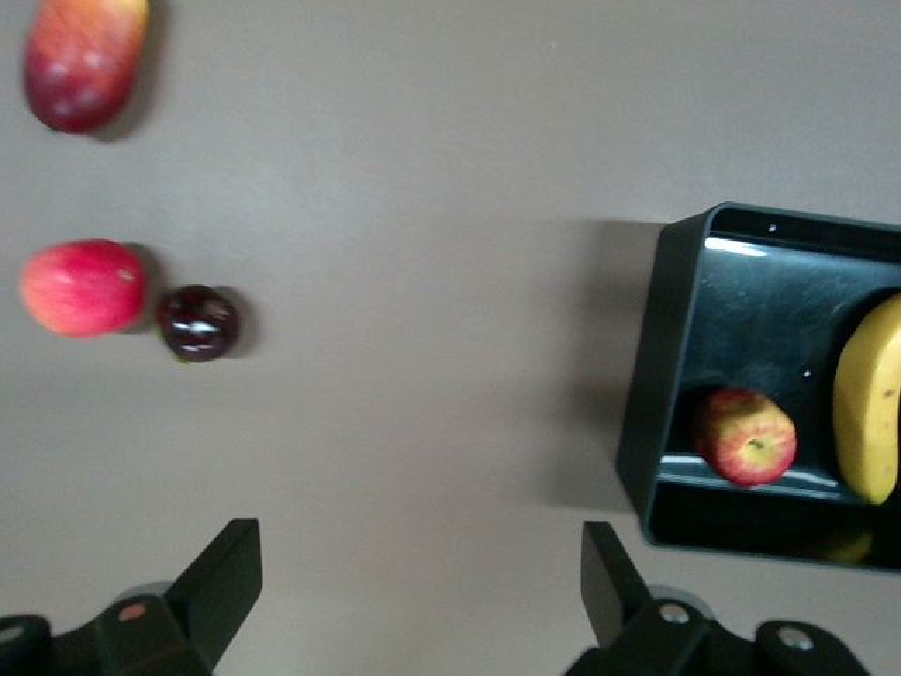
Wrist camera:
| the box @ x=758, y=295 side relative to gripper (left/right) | right |
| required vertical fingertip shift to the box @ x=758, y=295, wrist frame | up 8 centimetres |
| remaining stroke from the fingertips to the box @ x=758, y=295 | 30 centimetres |
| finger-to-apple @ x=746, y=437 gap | 34 centimetres |
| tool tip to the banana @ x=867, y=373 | 43 centimetres |
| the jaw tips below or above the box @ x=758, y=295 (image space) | below |
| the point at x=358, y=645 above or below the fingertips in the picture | below |
